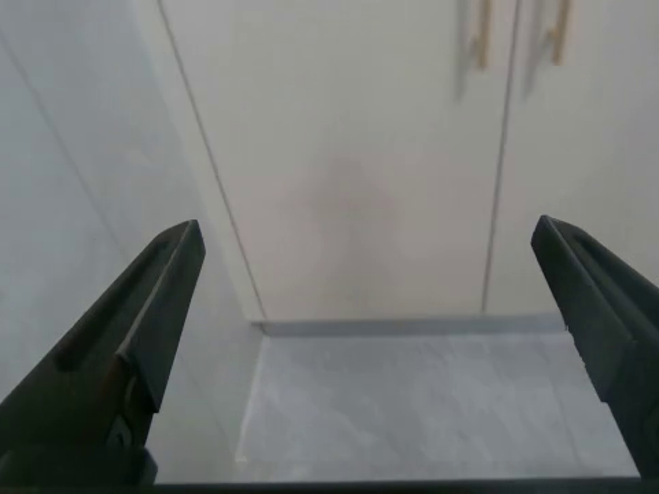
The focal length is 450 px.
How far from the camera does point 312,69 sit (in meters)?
0.550

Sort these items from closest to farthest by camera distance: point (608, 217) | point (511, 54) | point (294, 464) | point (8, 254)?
point (8, 254)
point (511, 54)
point (608, 217)
point (294, 464)

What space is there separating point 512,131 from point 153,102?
46.5cm

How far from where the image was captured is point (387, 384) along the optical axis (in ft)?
2.724

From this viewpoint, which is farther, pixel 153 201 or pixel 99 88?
pixel 153 201

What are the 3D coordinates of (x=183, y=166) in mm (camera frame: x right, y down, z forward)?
(-204, -112, 624)

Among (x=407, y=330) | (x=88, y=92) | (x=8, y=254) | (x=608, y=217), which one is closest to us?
(x=8, y=254)

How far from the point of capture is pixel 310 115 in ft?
1.928

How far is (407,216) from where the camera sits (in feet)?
2.220

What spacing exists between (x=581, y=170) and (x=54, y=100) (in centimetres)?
63.8

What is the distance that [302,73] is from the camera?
0.554m

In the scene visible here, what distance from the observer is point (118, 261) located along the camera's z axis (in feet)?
1.568

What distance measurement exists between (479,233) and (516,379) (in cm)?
31.1

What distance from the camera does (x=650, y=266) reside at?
712mm

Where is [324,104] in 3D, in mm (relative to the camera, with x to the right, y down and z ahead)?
(-6, -184, 578)

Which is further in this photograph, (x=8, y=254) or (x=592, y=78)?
(x=592, y=78)

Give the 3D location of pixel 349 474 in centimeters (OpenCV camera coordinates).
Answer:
(3.3, 37.6, 72.1)

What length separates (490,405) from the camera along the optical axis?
77.4cm

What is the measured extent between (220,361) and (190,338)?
0.107 metres

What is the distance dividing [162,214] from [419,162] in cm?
35.1

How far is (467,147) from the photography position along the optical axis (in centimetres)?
60.2

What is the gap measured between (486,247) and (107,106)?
56.2 centimetres
